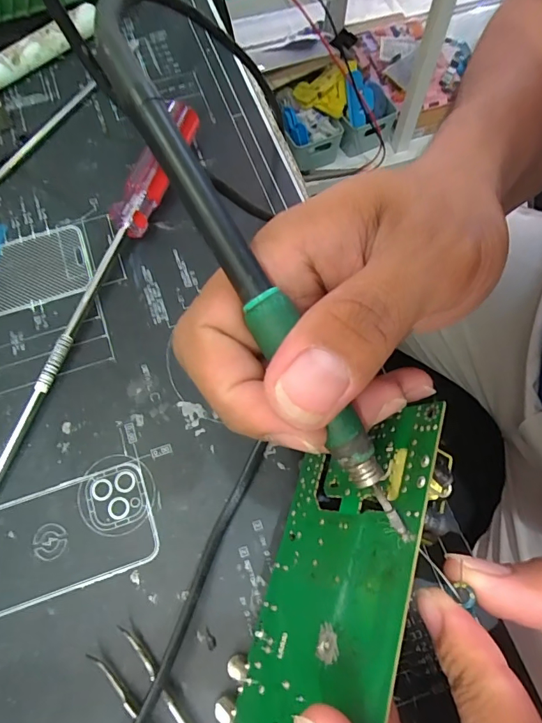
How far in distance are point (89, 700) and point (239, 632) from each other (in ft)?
0.213

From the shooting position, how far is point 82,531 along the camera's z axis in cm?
19.5

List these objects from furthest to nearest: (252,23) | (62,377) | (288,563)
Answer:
(252,23)
(62,377)
(288,563)

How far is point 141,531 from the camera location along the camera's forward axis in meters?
0.195

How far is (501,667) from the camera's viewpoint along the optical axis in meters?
0.110

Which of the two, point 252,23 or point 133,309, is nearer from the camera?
point 133,309

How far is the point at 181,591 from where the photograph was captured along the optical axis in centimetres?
18.4

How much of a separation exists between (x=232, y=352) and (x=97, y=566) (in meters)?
0.130

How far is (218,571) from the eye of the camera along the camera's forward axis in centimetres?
18.8

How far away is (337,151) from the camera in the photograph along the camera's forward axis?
2.940 ft

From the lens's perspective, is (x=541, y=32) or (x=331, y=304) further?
(x=541, y=32)

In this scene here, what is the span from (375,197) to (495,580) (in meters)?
0.119

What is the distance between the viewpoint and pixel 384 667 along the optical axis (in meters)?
0.112

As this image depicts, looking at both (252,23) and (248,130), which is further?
(252,23)

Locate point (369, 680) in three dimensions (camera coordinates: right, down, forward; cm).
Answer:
(2.6, 8.6, 11.4)

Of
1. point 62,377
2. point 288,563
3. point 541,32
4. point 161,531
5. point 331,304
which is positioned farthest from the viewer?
point 541,32

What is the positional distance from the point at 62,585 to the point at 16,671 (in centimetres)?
3.6

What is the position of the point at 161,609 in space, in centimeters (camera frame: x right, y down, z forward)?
(-4.7, 10.6, 18.1)

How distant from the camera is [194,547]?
19.2 cm

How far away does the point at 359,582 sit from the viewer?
134 millimetres

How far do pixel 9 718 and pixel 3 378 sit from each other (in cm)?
14.9

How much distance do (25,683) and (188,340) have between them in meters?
0.164

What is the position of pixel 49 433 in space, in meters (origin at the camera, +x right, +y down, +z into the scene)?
(-0.107, 0.036, 0.213)
